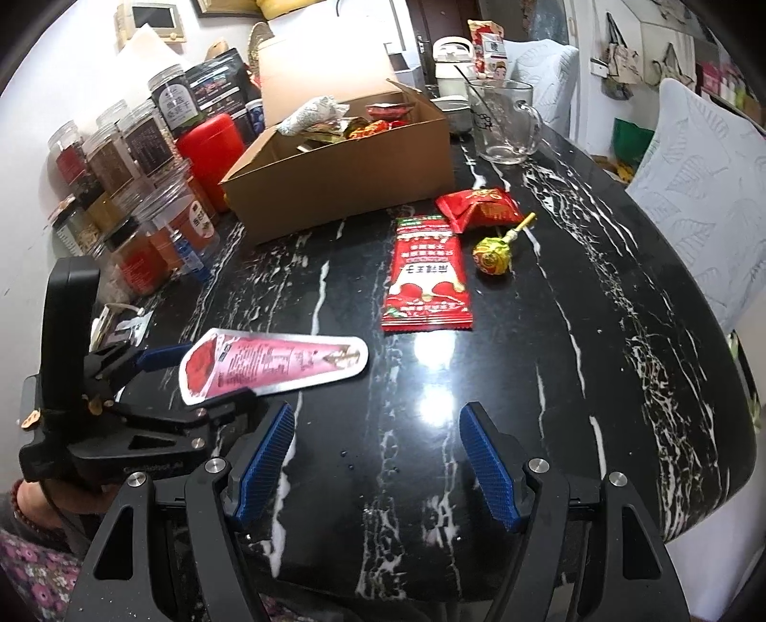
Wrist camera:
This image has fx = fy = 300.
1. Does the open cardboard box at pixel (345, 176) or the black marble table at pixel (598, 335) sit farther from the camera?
The open cardboard box
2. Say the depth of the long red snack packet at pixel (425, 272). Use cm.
21.3 centimetres
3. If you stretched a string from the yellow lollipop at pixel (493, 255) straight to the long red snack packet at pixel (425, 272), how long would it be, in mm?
51 millimetres
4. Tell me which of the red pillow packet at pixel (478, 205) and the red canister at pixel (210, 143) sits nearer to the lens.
The red pillow packet
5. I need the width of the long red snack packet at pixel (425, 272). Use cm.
5.6 centimetres
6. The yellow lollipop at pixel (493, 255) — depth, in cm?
19.3 centimetres
